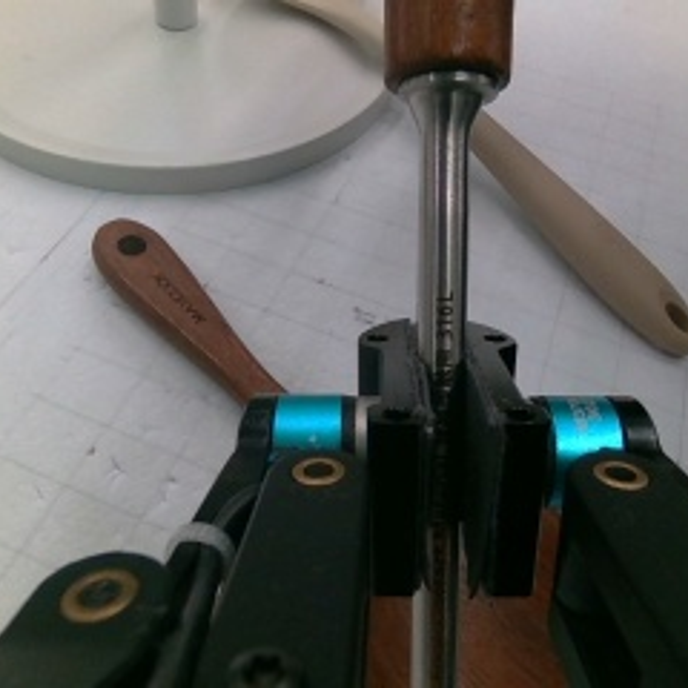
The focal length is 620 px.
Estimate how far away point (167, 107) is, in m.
0.252
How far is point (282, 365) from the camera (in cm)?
20.2
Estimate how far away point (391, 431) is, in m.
0.077
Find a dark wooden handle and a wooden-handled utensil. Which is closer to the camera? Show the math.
Dark wooden handle: at (448, 35), depth ≈ 10.0 cm
Wooden-handled utensil: at (511, 657), depth ≈ 15.3 cm
Depths: 10.0 < 15.3
Closer to the camera: dark wooden handle
